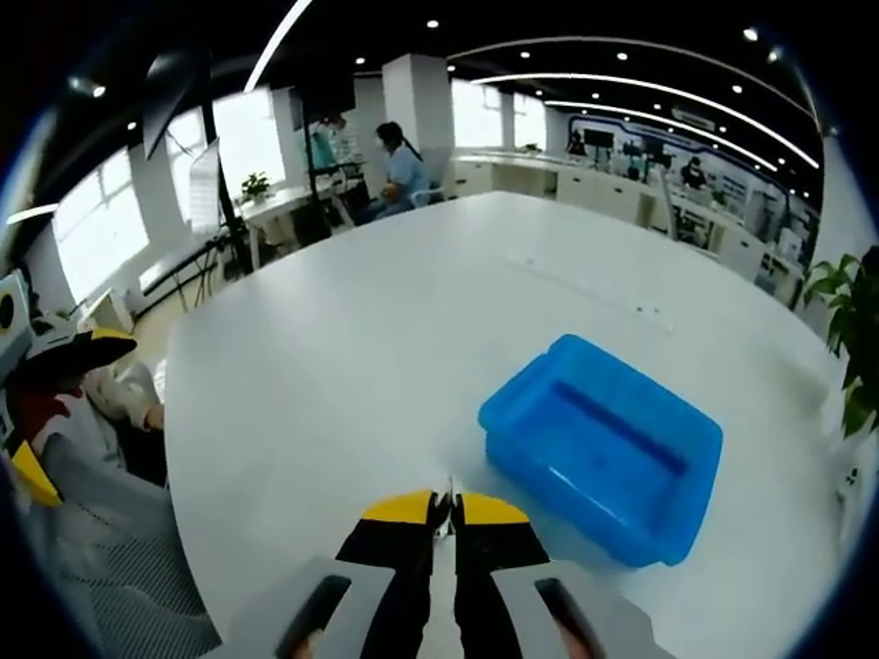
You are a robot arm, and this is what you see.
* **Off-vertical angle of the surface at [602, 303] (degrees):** 90°
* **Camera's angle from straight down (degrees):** 53°
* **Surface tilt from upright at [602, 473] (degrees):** 89°
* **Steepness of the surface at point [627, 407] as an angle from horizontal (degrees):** 77°
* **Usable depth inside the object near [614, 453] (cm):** 5 cm
